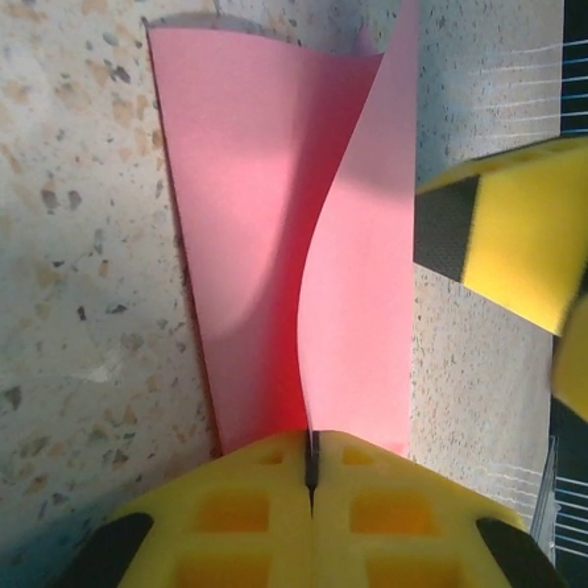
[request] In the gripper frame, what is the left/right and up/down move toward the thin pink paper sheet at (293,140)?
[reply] Approximately 0.004 m to the left and 0.052 m up.
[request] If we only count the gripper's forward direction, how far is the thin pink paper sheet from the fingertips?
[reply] 0.024 m from the fingertips.
